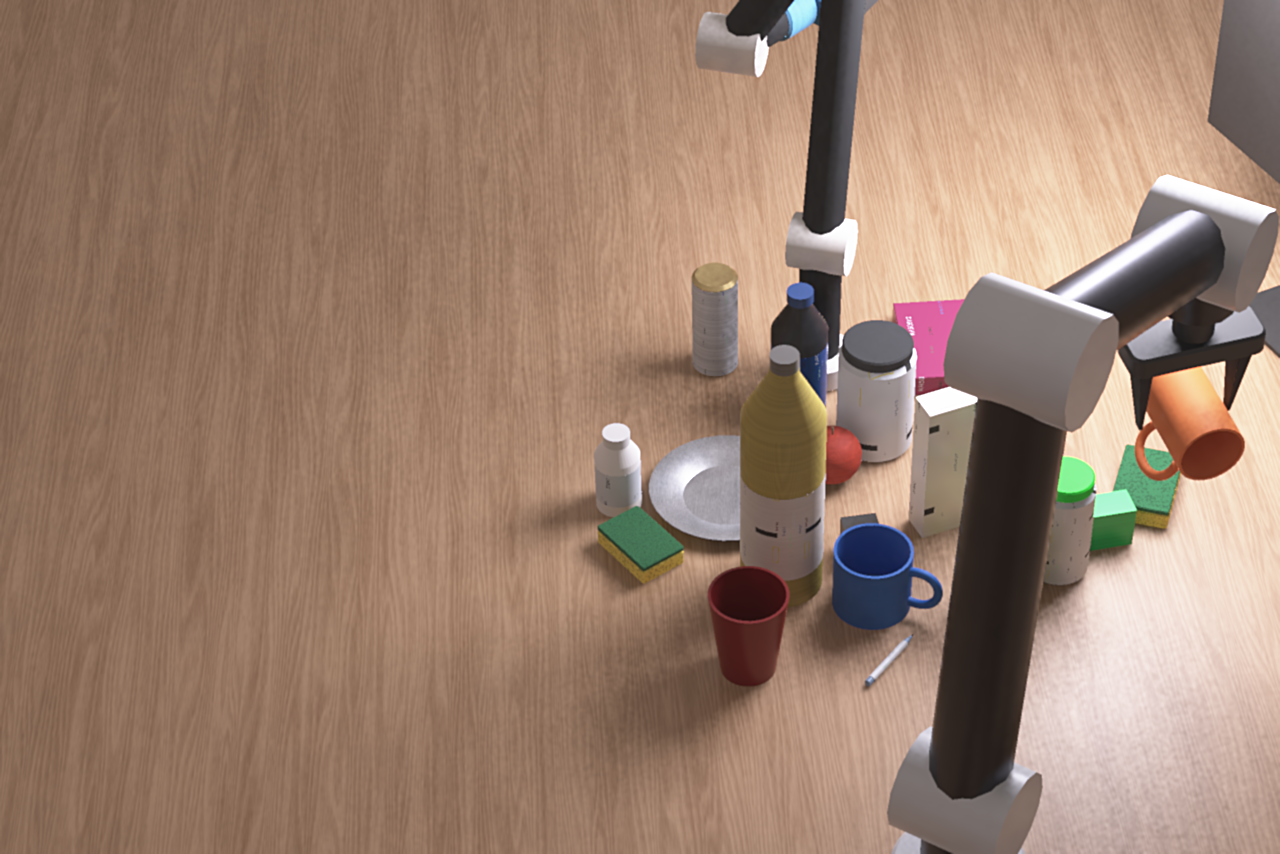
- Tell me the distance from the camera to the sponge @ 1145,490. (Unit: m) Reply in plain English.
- The depth of the sponge @ 1145,490 is 2.94 m.
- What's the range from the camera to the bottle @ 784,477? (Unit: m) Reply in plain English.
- Seen from the camera, the bottle @ 784,477 lies at a depth of 2.73 m.
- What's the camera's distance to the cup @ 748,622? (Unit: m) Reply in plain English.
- In this image, the depth of the cup @ 748,622 is roughly 2.69 m.
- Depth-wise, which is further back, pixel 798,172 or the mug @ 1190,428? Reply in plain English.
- Between pixel 798,172 and the mug @ 1190,428, the more distant from the lens is pixel 798,172.
